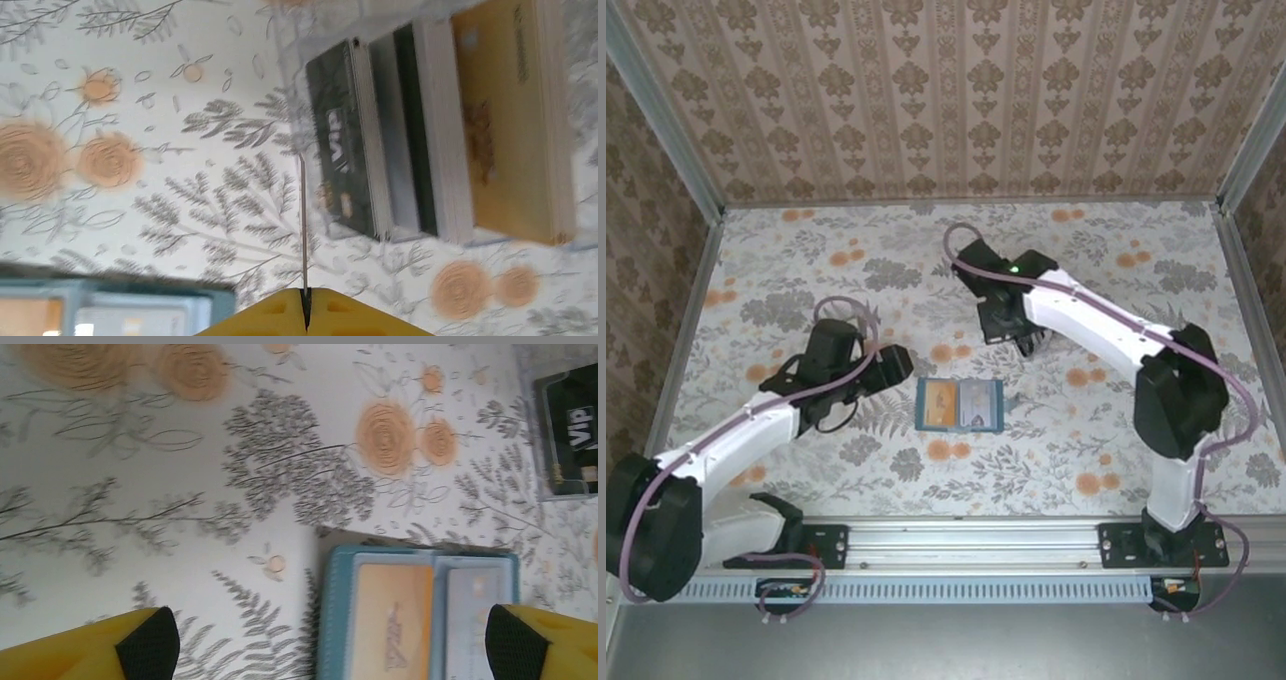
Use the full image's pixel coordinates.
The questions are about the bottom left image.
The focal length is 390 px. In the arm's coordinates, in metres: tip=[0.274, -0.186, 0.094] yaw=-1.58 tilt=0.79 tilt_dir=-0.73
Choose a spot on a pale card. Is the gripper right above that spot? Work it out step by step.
Pale card: at (468, 641)
Going straight down, the gripper lands at: (221, 585)
Offset right in the picture ≈ 0.139 m
Offset up in the picture ≈ -0.044 m
Picture right, in the arm's axes = (cos(yaw), sin(yaw)) = (cos(-1.58), sin(-1.58)) = (-0.009, -1.000)
Picture up, in the arm's axes = (-sin(yaw), cos(yaw)) = (1.000, -0.009)
Move = offset right × picture right + offset up × picture up = 0.139 × (-0.009, -1.000) + (-0.044) × (1.000, -0.009) = (-0.045, -0.139) m
New position = tip + move = (0.274, -0.186) + (-0.045, -0.139) = (0.229, -0.325) m
Distance to move = √((-0.045)² + (-0.139)²) = 0.146 m
Lined up (within 0.02 m)? 0.146 ≥ 0.02, so no
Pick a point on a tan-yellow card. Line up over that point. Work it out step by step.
Tan-yellow card: at (392, 636)
Going straight down, the gripper lands at: (221, 585)
Offset right in the picture ≈ 0.082 m
Offset up in the picture ≈ -0.031 m
Picture right, in the arm's axes = (cos(yaw), sin(yaw)) = (cos(-1.58), sin(-1.58)) = (-0.009, -1.000)
Picture up, in the arm's axes = (-sin(yaw), cos(yaw)) = (1.000, -0.009)
Move = offset right × picture right + offset up × picture up = 0.082 × (-0.009, -1.000) + (-0.031) × (1.000, -0.009) = (-0.032, -0.082) m
New position = tip + move = (0.274, -0.186) + (-0.032, -0.082) = (0.242, -0.268) m
Distance to move = √((-0.032)² + (-0.082)²) = 0.088 m
Lined up already (within 0.02 m)? 0.088 ≥ 0.02, so no
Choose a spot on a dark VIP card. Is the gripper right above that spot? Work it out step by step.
Dark VIP card: at (590, 431)
Going straight down, the gripper lands at: (221, 585)
Offset right in the picture ≈ 0.248 m
Offset up in the picture ≈ 0.085 m
Picture right, in the arm's axes = (cos(yaw), sin(yaw)) = (cos(-1.58), sin(-1.58)) = (-0.009, -1.000)
Picture up, in the arm's axes = (-sin(yaw), cos(yaw)) = (1.000, -0.009)
Move = offset right × picture right + offset up × picture up = 0.248 × (-0.009, -1.000) + 0.085 × (1.000, -0.009) = (0.083, -0.249) m
New position = tip + move = (0.274, -0.186) + (0.083, -0.249) = (0.357, -0.435) m
Distance to move = √(0.083² + (-0.249)²) = 0.262 m
Lined up (within 0.02 m)? 0.262 ≥ 0.02, so no
